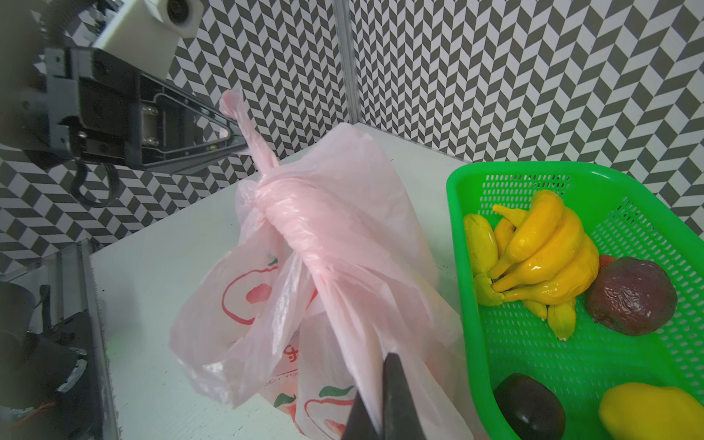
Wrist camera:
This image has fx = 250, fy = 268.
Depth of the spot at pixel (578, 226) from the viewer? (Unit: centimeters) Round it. The depth is 29 cm.
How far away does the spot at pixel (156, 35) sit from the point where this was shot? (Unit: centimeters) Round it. About 19 cm.
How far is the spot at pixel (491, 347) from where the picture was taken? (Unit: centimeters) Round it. Its depth is about 29 cm.
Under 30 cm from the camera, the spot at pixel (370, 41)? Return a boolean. false
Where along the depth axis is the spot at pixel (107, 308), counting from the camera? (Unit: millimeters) It's roughly 394 mm from the lens.
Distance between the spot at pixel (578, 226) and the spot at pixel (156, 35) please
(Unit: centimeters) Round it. Roughly 45 cm in a straight line.
